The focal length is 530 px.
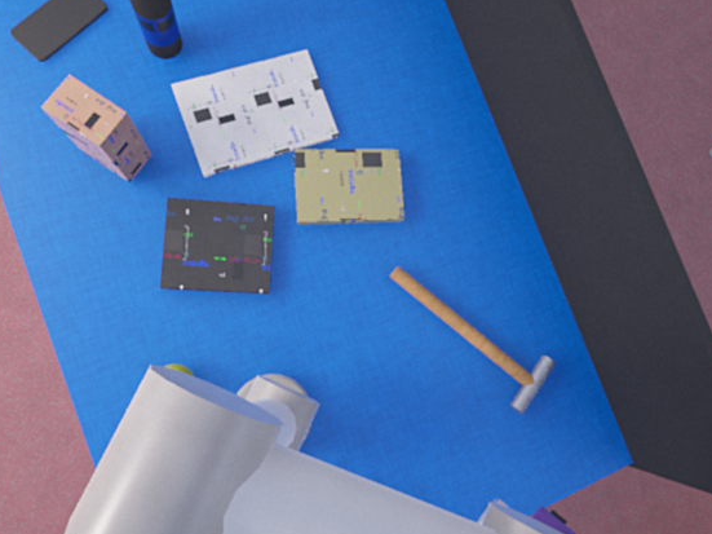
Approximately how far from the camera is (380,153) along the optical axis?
3.116 ft

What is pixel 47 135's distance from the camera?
880 millimetres

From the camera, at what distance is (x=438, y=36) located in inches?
40.60

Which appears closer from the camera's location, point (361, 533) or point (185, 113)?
point (361, 533)

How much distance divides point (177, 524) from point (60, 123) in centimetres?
65.0

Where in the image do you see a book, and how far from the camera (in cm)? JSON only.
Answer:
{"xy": [348, 186], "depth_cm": 93.1}

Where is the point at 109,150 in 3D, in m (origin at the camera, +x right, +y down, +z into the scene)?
(-0.353, -0.166, 0.759)

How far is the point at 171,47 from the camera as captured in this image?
904mm

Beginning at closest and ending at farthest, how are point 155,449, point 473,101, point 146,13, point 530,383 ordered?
point 155,449 → point 146,13 → point 530,383 → point 473,101

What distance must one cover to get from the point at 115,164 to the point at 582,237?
76.0cm

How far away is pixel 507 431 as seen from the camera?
37.10 inches

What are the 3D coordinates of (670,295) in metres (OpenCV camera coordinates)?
(0.448, 0.041, 0.751)

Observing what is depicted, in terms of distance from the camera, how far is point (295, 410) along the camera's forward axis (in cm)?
72.2

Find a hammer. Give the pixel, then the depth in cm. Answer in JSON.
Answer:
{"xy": [481, 343], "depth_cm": 93.2}

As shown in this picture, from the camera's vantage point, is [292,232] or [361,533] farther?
[292,232]

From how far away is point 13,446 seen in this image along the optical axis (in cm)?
139.4

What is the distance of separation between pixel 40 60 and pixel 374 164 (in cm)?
58.6

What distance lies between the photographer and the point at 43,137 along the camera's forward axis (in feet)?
2.883

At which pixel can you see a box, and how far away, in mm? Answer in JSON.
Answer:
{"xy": [217, 246], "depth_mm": 881}

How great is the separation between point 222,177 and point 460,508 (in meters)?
0.707
